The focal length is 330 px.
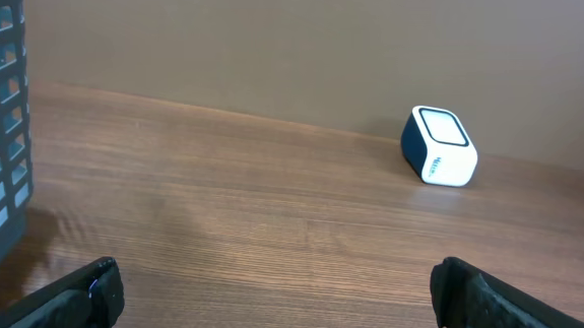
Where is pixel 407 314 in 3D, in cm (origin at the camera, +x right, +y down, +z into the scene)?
(10.6, 13.8, 30.7)

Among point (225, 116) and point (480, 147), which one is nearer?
point (225, 116)

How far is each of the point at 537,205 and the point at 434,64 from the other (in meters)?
0.29

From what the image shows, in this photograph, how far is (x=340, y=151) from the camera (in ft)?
1.84

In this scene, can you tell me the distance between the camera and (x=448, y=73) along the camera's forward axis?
59.7cm

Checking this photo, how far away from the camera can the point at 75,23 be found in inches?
20.41

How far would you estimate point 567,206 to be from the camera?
1.852ft

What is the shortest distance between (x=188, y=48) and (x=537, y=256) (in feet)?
1.95

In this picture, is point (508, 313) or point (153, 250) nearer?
point (508, 313)

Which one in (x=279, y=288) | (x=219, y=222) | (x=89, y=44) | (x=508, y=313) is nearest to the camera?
(x=508, y=313)

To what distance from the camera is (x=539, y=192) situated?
1.929 feet

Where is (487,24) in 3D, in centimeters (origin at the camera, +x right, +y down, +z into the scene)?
(32.8, -23.4, 55.5)

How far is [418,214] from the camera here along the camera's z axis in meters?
0.45

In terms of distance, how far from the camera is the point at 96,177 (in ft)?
1.24

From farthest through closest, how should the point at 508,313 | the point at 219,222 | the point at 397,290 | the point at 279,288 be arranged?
1. the point at 219,222
2. the point at 397,290
3. the point at 279,288
4. the point at 508,313

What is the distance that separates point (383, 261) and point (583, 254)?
0.31 m

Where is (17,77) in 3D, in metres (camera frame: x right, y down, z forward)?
(-0.195, -0.061, 0.225)

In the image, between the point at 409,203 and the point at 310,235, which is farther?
the point at 409,203

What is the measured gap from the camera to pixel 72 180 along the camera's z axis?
36.5cm

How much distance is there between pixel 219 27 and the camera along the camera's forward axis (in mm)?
534

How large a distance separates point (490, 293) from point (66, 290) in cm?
9.4

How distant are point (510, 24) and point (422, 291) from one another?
487 mm

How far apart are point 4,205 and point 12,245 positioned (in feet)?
0.19
